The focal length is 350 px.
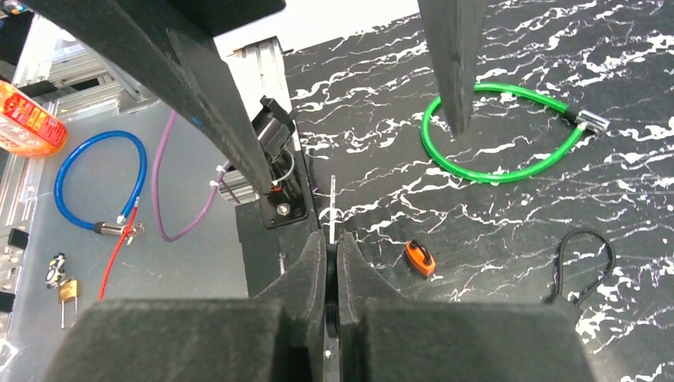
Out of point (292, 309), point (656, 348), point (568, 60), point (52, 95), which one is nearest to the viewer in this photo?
point (292, 309)

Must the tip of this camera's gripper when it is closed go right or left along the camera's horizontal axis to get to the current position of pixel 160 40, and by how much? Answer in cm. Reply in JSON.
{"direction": "left", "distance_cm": 4.9}

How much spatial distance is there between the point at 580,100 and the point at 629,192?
0.163m

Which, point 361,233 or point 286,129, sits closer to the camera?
point 286,129

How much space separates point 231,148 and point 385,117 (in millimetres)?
470

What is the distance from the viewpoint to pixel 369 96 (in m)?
0.607

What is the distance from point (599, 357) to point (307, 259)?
0.437 meters

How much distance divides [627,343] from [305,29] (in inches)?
28.14

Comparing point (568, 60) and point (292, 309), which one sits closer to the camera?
point (292, 309)

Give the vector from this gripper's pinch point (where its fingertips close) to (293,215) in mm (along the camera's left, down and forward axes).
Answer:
(58, 14, 372)

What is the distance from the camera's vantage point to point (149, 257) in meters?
0.536

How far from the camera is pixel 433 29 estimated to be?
0.137 m

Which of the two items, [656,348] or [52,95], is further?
[52,95]

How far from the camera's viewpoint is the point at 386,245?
480mm

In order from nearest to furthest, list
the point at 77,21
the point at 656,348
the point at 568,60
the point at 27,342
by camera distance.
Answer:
the point at 77,21 < the point at 656,348 < the point at 27,342 < the point at 568,60

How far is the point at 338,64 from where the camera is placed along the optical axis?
65.7 centimetres

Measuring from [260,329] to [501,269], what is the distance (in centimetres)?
47.0

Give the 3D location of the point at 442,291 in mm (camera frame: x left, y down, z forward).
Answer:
(-134, 124, 440)

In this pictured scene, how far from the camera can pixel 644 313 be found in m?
0.392

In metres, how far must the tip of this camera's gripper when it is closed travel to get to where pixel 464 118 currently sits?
0.078

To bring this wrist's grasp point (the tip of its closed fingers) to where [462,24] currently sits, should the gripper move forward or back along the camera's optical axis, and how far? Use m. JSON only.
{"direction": "back", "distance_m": 0.034}

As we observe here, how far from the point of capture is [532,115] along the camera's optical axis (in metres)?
0.534

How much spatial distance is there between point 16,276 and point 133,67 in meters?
0.671

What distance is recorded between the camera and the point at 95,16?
0.098m

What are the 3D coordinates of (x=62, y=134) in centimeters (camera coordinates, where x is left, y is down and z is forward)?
(54.7, -12.0, 67.7)

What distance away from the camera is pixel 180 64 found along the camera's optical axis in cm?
11.7

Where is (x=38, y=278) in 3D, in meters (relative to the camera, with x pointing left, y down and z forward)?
(0.484, 0.137, 0.552)
